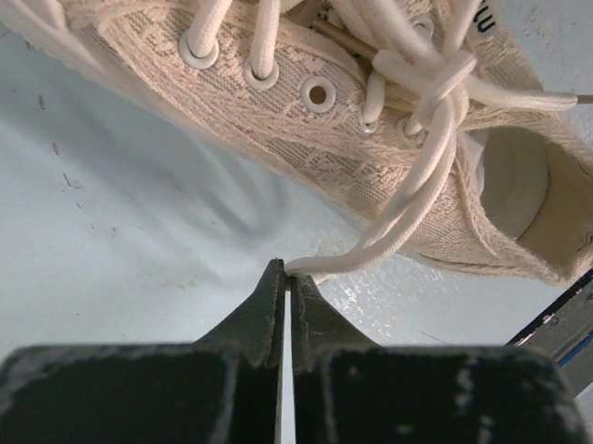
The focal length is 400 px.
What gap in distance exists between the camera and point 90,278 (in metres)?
0.157

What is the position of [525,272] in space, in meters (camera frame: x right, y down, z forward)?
(0.076, 0.017, 0.130)

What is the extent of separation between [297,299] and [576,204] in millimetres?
111

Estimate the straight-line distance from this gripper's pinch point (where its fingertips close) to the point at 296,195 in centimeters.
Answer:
4.0

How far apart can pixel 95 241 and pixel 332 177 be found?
9.9 centimetres

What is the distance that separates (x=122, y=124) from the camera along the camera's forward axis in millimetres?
140

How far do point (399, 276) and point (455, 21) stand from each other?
14.4cm

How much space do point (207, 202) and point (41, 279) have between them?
0.226ft

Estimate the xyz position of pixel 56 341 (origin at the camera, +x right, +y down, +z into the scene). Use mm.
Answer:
(-98, 49, 162)

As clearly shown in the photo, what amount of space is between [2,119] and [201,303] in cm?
10.2

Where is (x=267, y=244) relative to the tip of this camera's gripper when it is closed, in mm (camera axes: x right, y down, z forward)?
(-10, -8, 32)

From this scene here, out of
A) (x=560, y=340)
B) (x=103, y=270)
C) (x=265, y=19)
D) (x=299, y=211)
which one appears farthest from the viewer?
(x=560, y=340)

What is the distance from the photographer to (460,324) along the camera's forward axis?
0.256 metres

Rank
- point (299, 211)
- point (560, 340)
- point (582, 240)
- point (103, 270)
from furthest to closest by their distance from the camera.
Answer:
point (560, 340), point (299, 211), point (103, 270), point (582, 240)

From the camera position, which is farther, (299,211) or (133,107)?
(299,211)

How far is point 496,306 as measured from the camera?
0.863 ft

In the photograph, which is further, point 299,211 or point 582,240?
point 299,211

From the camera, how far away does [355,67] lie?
0.341 ft

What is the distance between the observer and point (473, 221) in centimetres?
11.7

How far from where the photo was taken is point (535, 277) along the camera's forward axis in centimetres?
13.1

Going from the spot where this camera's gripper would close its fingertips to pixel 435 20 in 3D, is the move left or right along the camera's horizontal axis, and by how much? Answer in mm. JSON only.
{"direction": "right", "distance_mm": 40}

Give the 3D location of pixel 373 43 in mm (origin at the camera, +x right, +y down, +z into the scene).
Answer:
(20, -45, 101)

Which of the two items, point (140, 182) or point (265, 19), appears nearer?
point (265, 19)

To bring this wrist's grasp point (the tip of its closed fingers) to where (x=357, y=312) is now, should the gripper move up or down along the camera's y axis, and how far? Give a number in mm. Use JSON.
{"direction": "down", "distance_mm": 31}

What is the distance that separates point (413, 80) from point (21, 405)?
9.6 cm

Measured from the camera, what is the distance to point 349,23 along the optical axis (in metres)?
0.100

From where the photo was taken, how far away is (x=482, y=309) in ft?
0.848
